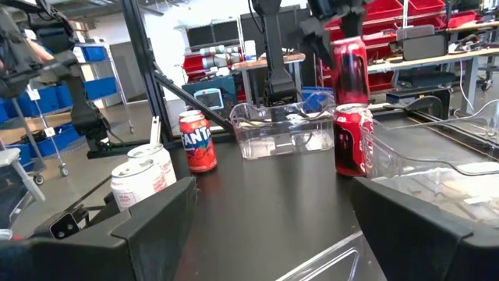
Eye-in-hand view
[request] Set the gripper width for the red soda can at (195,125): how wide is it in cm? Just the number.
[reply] 6.3
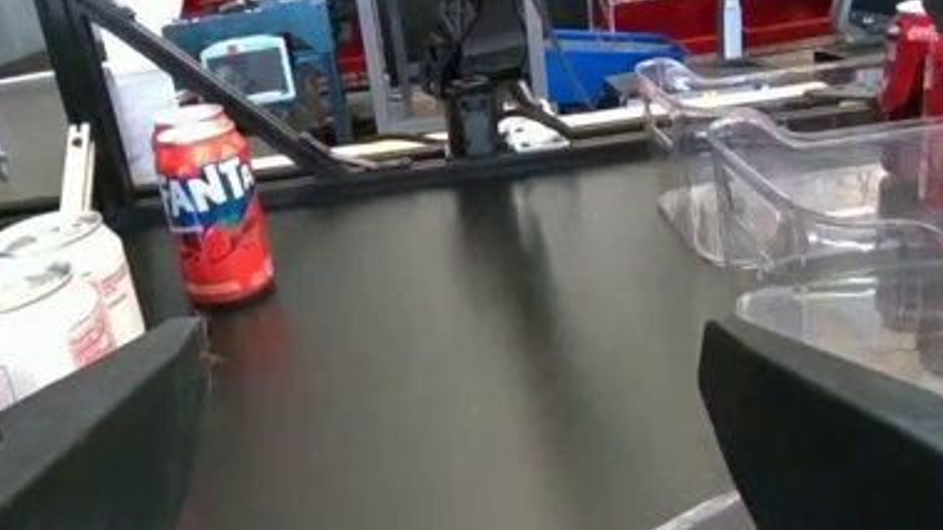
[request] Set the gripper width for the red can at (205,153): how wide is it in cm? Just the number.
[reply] 6.3
